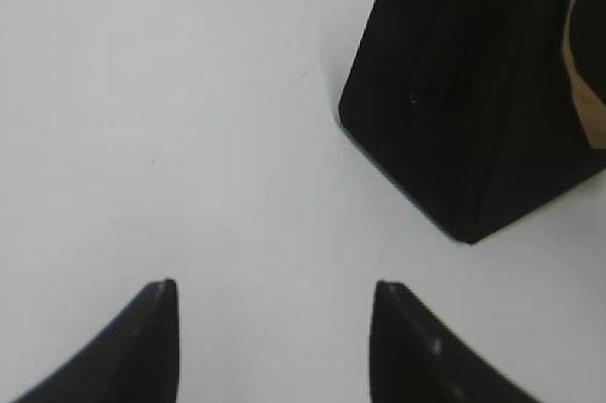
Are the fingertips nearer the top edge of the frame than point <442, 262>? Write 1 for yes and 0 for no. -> 0
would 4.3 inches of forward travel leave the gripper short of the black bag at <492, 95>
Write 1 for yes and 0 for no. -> 1
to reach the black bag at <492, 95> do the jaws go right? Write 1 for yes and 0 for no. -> 1
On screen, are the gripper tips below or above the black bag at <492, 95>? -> below
